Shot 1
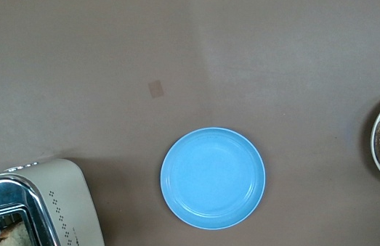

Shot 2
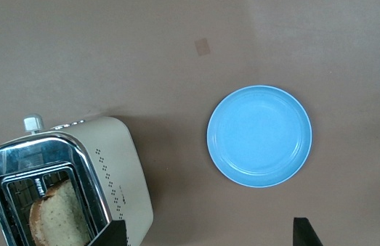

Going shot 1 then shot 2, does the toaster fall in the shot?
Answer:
No
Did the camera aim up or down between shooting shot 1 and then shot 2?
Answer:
Down
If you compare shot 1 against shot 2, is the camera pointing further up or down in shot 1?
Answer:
Up
